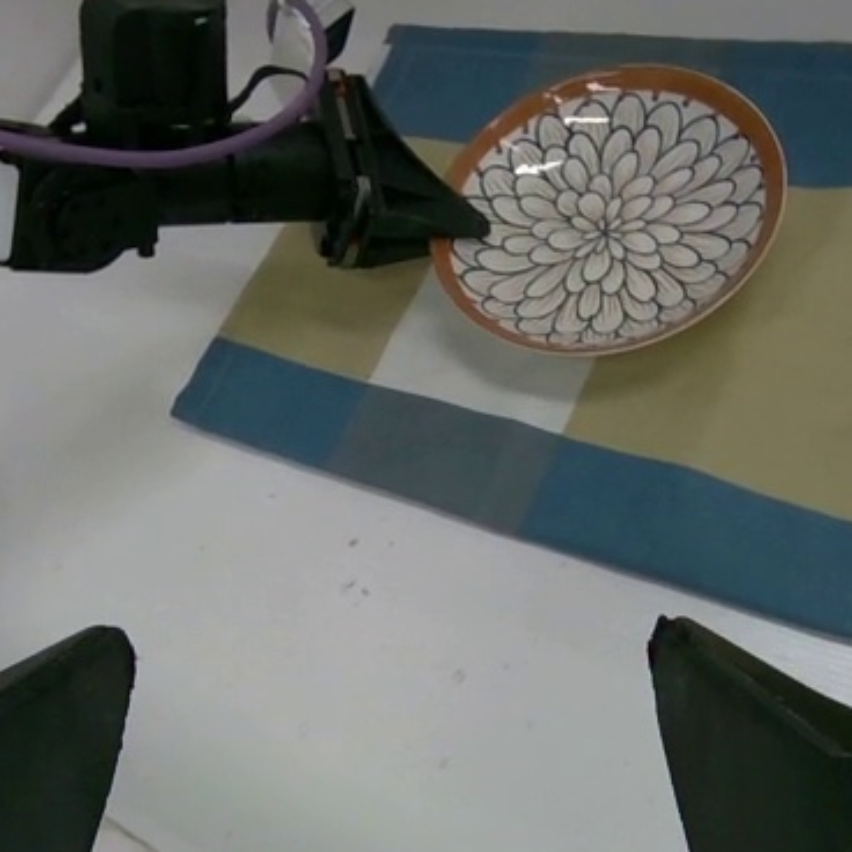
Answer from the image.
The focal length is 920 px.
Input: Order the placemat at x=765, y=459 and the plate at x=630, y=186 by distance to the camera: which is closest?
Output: The placemat.
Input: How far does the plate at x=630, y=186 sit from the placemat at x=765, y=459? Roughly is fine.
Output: Roughly 20cm.
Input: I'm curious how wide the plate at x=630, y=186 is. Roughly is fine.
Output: Roughly 21cm.
